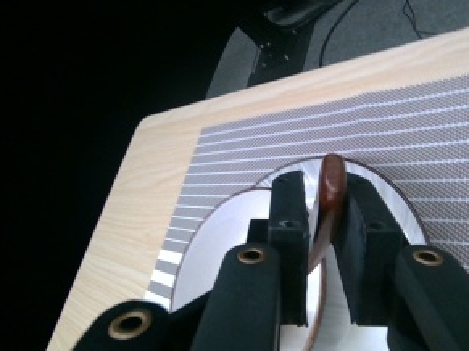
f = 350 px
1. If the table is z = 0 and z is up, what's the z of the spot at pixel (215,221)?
Its height is 7.4 cm.
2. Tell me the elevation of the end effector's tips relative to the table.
The tips are 12.7 cm up.
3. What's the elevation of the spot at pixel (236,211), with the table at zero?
Its height is 7.1 cm.
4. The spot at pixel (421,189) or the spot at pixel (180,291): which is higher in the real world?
It's the spot at pixel (180,291).
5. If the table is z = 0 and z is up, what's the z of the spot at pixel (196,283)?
It's 6.7 cm up.
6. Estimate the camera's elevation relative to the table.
The camera is at 21.2 cm.
